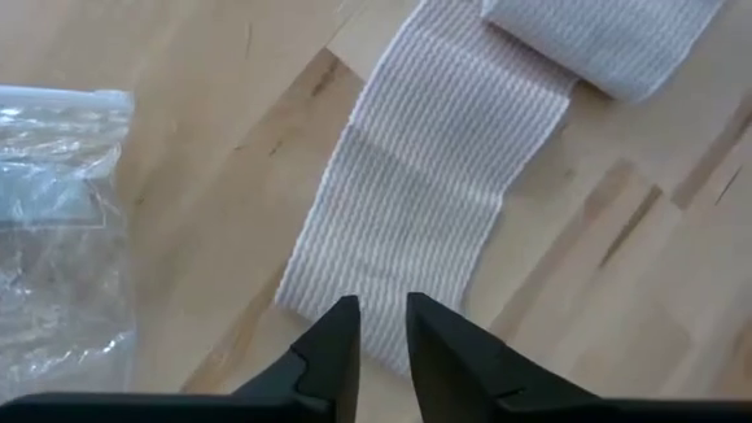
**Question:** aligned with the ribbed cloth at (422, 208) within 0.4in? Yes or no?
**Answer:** No.

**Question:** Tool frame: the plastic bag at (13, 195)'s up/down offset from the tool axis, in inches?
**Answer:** Up 0.8in.

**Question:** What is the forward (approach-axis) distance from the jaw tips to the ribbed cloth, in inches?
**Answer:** Roughly 3.0in.

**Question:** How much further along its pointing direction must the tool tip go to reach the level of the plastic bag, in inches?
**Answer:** Roughly 1.8in.

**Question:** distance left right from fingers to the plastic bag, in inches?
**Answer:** Left 4.9in.

